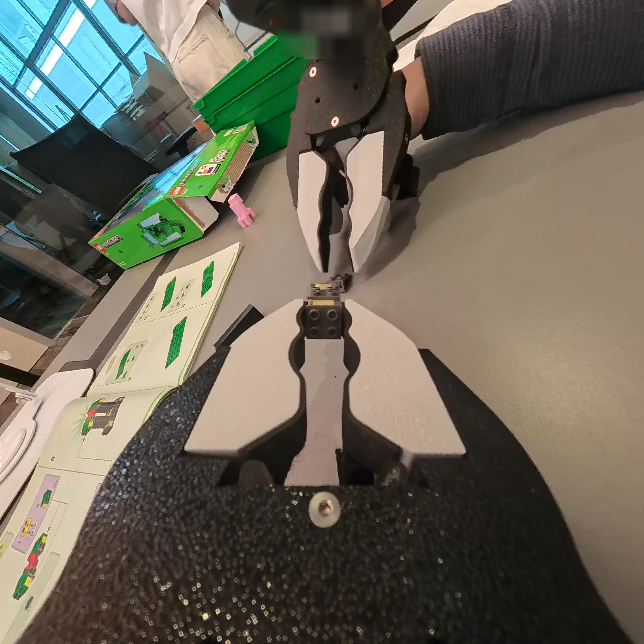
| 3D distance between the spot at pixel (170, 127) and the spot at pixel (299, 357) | 466.7 centimeters. |
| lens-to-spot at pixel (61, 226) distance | 273.6 centimeters. |
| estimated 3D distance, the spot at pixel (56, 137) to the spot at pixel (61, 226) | 222.1 centimeters. |
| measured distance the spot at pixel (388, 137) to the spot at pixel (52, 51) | 586.6 centimeters. |
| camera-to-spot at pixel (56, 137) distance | 113.1 centimeters. |
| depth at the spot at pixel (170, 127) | 350.7 centimeters. |
